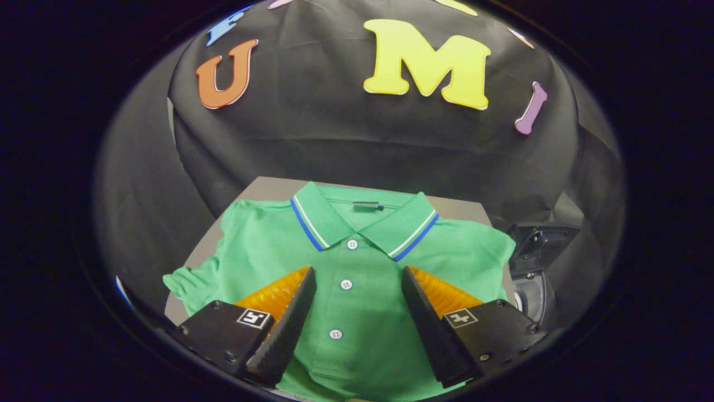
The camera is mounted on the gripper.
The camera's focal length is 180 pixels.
Estimate the camera's range to the green polo shirt at (357, 268). Answer in centimeters. Leave out the unit. -> 14.7
What's the spatial distance between the grey table at (268, 187) and the green polo shirt at (357, 268) in centimeters? Leave out the unit. -> 20.3
What's the length of the vector from the surface at (443, 177) to the surface at (515, 199) in centimeters? Leave out the unit. -> 47.4
what depth is the grey table at (268, 187) at
Answer in centimeters. Leave out the unit. -> 25.5
Find the distance between the surface at (270, 196) and the surface at (231, 144). Answer in centimeters. Leave out the unit. -> 52.0
